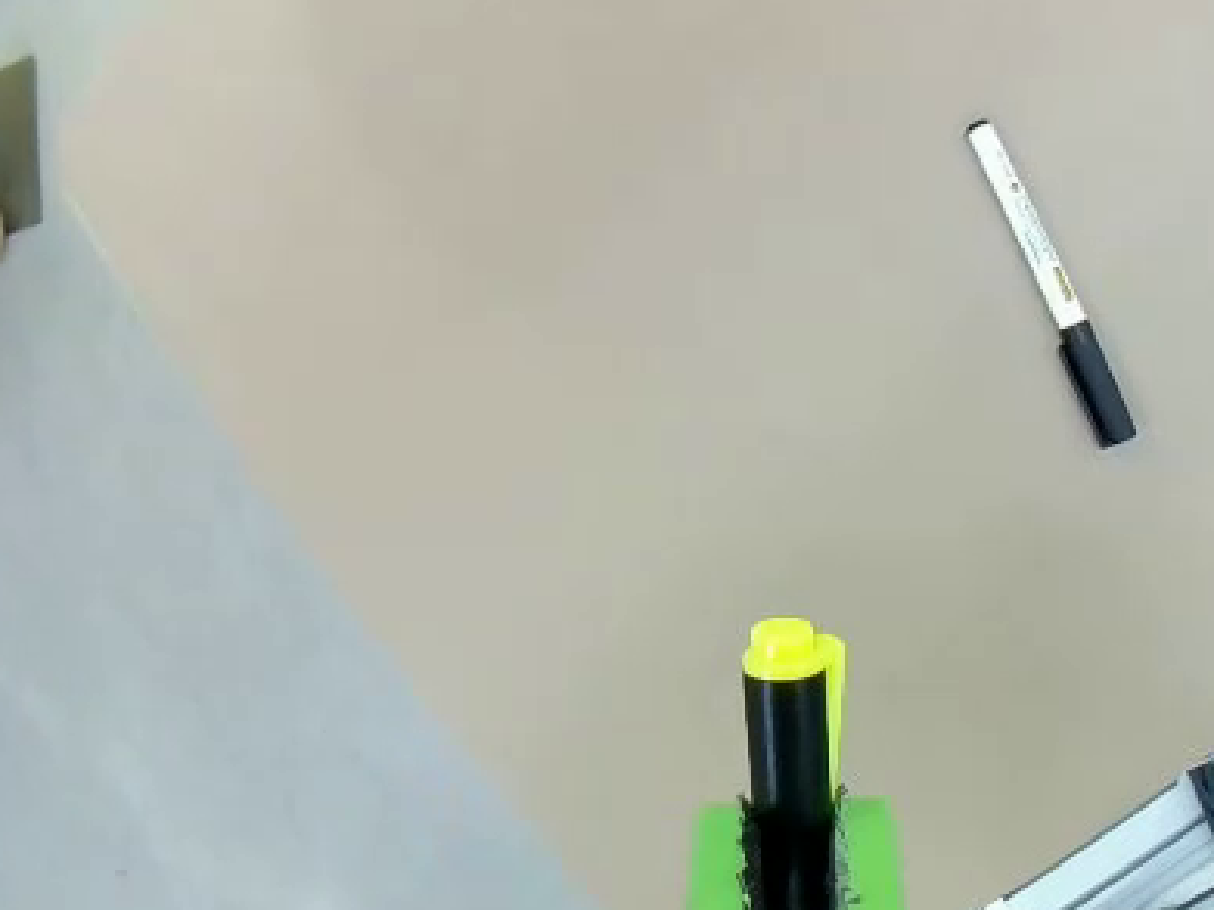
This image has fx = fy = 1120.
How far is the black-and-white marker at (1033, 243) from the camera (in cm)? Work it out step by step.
Real span: about 13.7 cm
Opposite edges: (981, 123), (1120, 442)
Span in pixels = sqrt((1120 - 981)^2 + (442 - 123)^2) = 348 px
Depth = focal length * real span / span in pixels = 1120 * 13.7 / 348 = 44.1 cm
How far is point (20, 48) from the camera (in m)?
1.441
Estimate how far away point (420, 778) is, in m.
1.511
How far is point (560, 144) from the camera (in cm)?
44.8
